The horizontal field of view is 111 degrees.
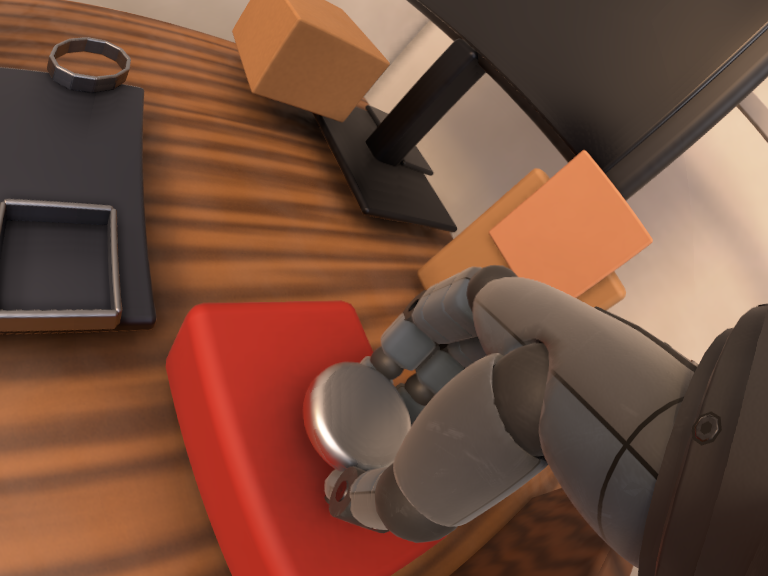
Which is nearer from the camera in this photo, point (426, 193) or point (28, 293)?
point (28, 293)

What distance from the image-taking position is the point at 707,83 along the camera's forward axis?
205 mm

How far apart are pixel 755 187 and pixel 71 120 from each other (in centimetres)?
79.3

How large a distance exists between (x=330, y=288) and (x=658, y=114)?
0.303m

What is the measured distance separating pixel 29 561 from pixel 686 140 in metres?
0.472

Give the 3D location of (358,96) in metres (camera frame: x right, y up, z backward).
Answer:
(-0.028, 0.209, -0.396)

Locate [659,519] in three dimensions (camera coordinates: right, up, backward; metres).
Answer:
(0.035, -0.029, -0.035)

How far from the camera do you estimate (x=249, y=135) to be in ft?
1.205

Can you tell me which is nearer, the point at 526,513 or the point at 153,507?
the point at 153,507

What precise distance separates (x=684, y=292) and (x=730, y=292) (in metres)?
0.078

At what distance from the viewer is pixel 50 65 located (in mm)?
188

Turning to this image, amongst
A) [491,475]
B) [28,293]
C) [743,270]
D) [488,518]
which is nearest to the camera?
[491,475]

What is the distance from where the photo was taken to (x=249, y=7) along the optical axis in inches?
14.44

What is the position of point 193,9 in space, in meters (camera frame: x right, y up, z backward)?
(-0.370, 0.541, -0.572)

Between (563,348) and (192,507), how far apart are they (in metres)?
0.187

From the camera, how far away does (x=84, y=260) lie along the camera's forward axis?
161mm

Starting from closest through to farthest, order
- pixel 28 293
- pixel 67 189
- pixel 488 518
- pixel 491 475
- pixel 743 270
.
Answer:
pixel 491 475 < pixel 28 293 < pixel 67 189 < pixel 488 518 < pixel 743 270

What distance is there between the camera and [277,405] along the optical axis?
0.462 ft

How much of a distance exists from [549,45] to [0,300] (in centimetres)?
43.7

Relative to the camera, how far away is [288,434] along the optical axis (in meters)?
0.136

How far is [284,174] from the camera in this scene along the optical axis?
14.46 inches

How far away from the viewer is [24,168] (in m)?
0.154

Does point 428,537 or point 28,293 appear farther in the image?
point 28,293
